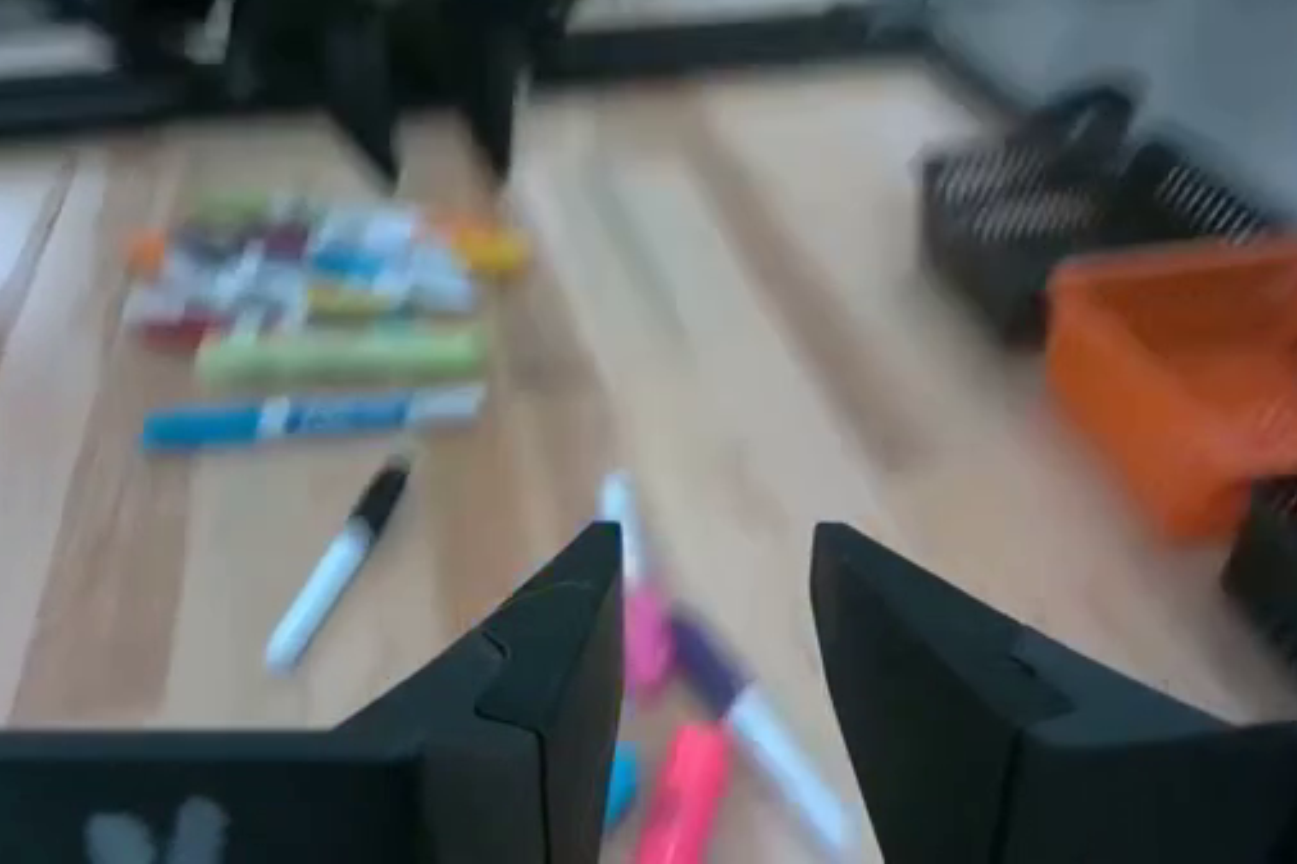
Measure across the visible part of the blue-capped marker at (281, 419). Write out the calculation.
Actual size ≈ 13.6 cm
Opposite edges: (143, 432), (483, 402)
Size in pixels = √((483 - 143)² + (432 - 402)²) = 341 px
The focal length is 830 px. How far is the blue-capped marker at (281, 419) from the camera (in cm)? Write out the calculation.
Distance = focal length × actual size / size in pixels = 830 × 13.6 / 341 = 33.1 cm
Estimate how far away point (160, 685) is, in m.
0.266
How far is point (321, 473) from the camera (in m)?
0.331
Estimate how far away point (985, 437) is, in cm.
35.5
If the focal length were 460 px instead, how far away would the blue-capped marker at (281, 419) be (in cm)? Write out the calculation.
Distance = focal length × actual size / size in pixels = 460 × 13.6 / 341 = 18.3 cm
